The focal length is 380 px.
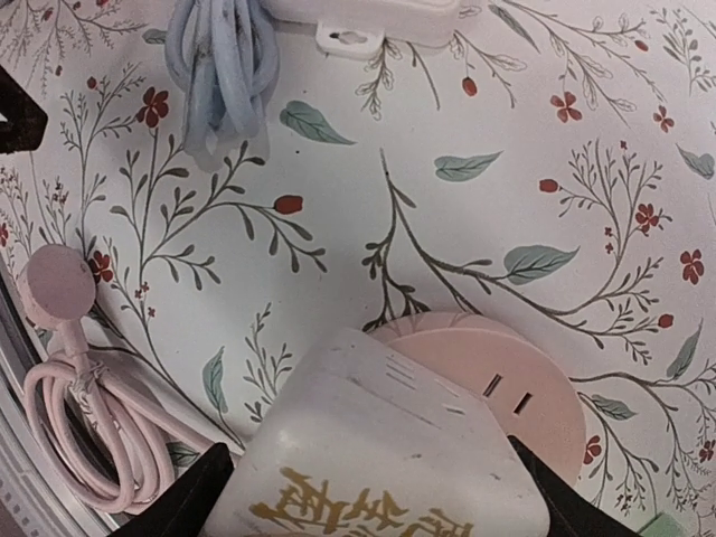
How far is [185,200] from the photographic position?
0.14m

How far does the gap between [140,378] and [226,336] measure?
52 millimetres

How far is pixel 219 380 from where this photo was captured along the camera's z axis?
145mm

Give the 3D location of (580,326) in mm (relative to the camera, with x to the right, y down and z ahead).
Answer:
(88, 24, 133)

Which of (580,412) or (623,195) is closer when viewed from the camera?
(580,412)

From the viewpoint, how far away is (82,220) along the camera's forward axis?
0.490 ft

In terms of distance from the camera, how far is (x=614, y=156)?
13.0 cm

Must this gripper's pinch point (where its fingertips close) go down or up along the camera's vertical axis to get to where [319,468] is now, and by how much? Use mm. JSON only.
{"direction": "up", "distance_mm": 22}

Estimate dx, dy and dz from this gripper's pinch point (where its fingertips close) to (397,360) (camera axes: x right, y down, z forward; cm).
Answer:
(0.9, -2.8, 0.4)

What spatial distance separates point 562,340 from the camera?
0.440 feet

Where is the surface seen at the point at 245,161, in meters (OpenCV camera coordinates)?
(-0.045, -0.041, 0.142)

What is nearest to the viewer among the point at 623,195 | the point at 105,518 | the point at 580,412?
the point at 580,412

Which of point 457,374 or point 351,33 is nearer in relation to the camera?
point 457,374

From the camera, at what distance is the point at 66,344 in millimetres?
126

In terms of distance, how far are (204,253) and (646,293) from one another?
0.608 ft

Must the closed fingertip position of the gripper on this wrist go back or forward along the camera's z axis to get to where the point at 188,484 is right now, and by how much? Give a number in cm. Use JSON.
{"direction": "back", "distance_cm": 2.4}

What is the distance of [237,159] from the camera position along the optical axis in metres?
0.14

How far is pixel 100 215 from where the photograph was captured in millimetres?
148

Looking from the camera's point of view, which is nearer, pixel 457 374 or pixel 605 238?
pixel 457 374

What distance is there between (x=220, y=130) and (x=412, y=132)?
0.253 feet

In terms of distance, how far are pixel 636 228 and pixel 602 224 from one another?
0.02m

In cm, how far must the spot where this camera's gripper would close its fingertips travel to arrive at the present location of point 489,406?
4.3

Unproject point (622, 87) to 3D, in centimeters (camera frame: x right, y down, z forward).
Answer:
(11.7, -7.9, 12.9)

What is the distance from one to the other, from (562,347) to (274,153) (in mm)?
136

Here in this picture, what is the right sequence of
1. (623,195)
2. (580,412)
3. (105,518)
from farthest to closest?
(105,518) → (623,195) → (580,412)

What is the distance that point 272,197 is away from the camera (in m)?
0.14

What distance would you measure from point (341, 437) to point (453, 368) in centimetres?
6.5
